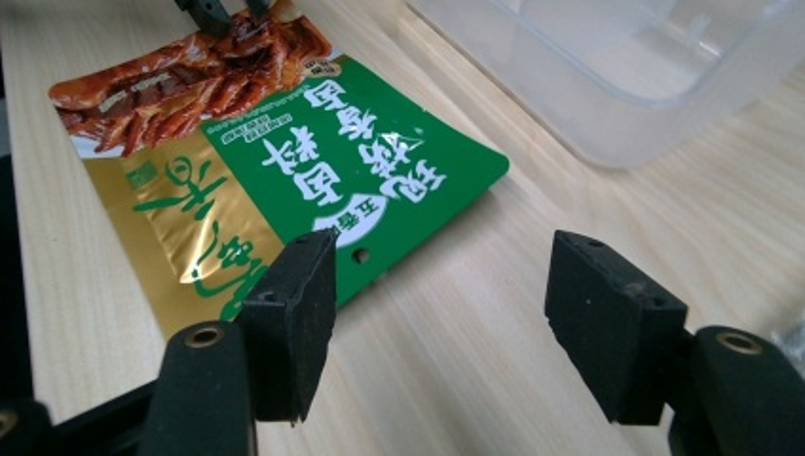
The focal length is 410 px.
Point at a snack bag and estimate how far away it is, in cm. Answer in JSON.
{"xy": [249, 143], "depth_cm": 21.7}
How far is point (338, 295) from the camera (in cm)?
17.0
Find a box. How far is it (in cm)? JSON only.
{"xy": [627, 71], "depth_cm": 24.9}
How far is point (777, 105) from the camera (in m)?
0.230
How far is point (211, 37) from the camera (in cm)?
26.7
